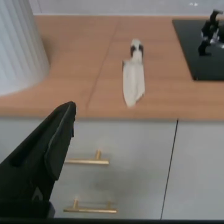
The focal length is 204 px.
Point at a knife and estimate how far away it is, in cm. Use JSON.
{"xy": [134, 78], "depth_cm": 38.8}
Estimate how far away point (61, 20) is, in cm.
72.4
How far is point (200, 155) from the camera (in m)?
0.45
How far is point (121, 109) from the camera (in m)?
0.34
